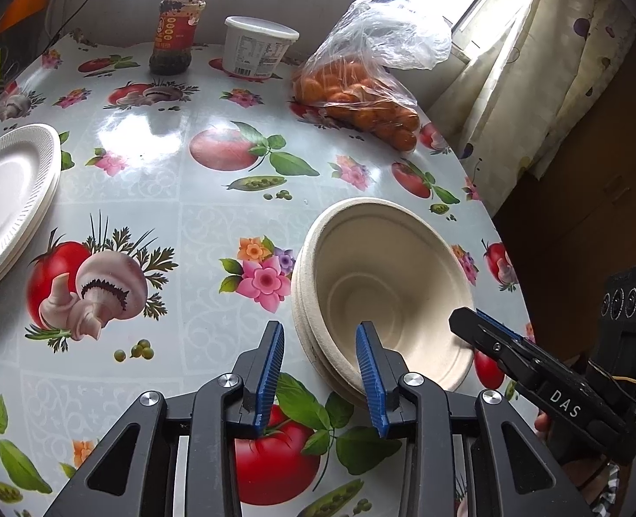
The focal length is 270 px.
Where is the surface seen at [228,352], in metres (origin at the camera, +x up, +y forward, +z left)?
(-0.057, 0.148, 0.054)

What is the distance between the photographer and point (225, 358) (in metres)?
0.145

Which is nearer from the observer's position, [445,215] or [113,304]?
[113,304]

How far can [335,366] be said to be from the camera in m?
0.111

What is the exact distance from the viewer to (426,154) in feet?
1.360

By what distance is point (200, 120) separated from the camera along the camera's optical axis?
0.242m

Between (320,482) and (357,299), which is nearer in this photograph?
(320,482)

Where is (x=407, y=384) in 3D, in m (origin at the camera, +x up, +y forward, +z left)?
(-0.040, 0.075, -0.029)

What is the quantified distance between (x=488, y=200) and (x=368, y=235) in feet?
1.634

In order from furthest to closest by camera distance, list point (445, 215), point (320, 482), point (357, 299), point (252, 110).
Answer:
point (445, 215) → point (252, 110) → point (357, 299) → point (320, 482)

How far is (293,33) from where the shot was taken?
0.303 m

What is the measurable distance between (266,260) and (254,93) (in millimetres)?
270

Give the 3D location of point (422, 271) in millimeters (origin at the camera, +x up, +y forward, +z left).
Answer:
(-10, 189, -78)

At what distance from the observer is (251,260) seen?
0.186m

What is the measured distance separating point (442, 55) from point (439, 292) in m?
0.285

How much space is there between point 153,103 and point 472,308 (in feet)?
1.240

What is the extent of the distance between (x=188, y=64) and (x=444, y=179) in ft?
1.461

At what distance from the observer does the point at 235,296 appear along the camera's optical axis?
0.167 meters

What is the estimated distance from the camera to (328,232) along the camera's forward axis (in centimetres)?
15.1

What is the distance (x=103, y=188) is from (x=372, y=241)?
0.713ft

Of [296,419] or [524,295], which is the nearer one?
[296,419]

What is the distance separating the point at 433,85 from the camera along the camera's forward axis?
22.54 inches

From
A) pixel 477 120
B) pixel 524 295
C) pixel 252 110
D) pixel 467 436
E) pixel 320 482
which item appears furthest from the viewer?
pixel 524 295
